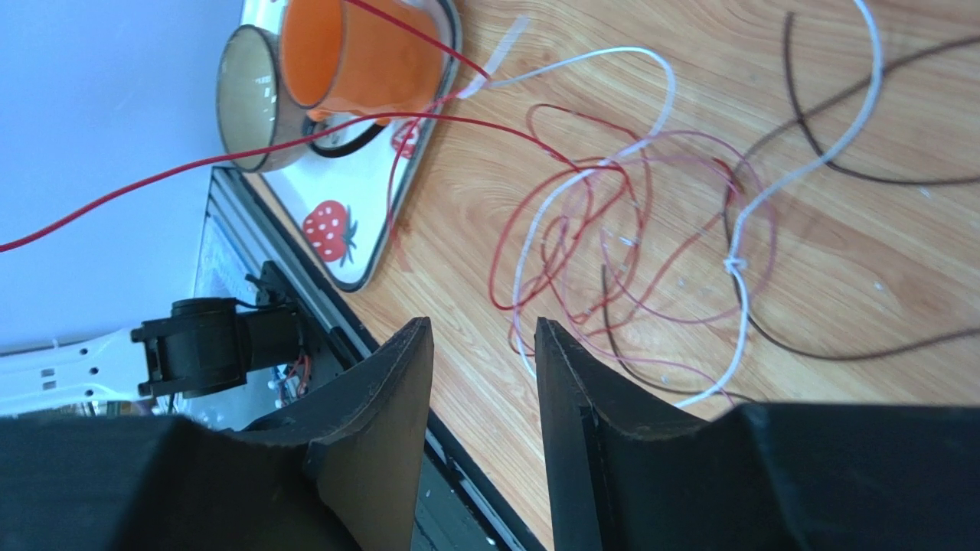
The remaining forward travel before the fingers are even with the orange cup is 0.219m.
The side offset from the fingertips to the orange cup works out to 0.078m left.
